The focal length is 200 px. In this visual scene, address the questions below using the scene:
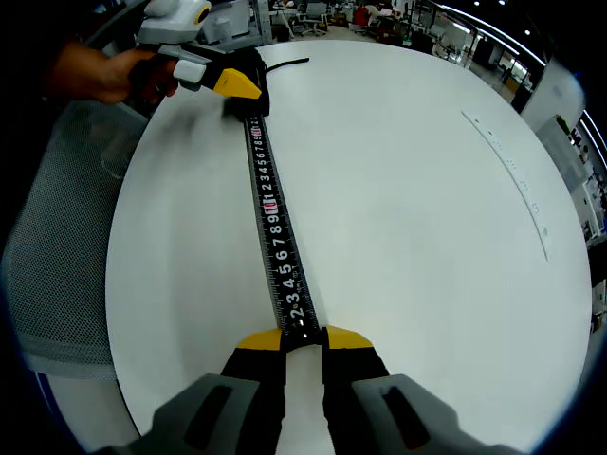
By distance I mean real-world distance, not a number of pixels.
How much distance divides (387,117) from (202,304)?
0.923 feet

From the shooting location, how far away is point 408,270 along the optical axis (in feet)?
0.45

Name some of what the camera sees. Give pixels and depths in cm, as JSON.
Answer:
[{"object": "blade", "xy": [273, 218], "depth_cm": 13.8}]

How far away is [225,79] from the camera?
142mm

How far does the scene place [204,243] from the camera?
150 millimetres

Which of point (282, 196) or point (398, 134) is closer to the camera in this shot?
point (282, 196)

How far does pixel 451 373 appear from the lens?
10.0 centimetres

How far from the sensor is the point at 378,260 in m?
0.14

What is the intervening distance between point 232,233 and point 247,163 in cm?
7.4

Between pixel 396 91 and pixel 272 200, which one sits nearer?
pixel 272 200

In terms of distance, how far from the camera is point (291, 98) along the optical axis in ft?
0.74

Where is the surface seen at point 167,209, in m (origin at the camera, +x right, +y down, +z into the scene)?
(-0.139, -0.026, 0.165)

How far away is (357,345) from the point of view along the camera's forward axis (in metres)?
0.08

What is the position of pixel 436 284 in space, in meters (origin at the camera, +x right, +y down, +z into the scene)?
(0.103, 0.040, 0.131)

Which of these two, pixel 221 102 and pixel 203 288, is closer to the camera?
pixel 203 288

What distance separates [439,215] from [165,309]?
0.25m

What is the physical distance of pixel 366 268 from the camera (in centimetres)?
13.9

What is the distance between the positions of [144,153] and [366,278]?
0.33 metres
